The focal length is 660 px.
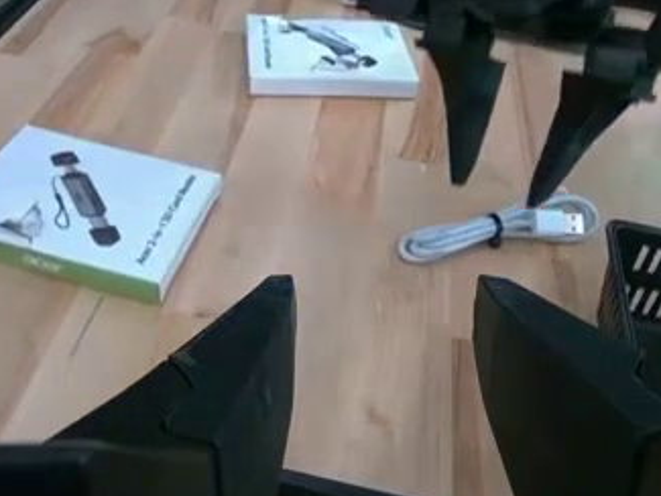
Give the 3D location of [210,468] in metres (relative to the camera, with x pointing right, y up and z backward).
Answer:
(-0.011, -0.020, -0.061)

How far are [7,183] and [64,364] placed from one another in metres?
0.108

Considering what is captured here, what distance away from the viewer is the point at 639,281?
0.318 metres

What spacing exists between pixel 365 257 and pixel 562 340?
0.887 ft

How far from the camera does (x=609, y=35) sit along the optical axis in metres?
0.281

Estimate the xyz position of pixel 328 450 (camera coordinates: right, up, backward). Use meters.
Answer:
(-0.001, -0.081, -0.275)

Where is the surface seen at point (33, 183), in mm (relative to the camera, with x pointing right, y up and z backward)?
(-151, 33, -340)

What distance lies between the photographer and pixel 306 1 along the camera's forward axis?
54.3 cm

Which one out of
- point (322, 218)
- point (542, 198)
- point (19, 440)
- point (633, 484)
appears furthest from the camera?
point (322, 218)

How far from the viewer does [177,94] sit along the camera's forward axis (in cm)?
43.4

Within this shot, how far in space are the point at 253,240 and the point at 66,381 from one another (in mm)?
113

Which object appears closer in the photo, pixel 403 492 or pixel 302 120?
pixel 403 492

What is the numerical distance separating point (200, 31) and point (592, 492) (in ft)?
1.564

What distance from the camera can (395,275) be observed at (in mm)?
344

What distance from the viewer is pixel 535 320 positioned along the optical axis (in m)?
0.088

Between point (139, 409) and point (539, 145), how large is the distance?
409 millimetres

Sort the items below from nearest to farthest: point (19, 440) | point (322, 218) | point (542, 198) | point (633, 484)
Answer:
point (633, 484), point (19, 440), point (542, 198), point (322, 218)

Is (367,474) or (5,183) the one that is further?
(5,183)

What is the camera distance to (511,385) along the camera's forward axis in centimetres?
9.1

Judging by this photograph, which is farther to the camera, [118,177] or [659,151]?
[659,151]

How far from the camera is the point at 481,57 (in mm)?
339

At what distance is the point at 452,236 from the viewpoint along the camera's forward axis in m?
0.354

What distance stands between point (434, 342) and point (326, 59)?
0.228 meters
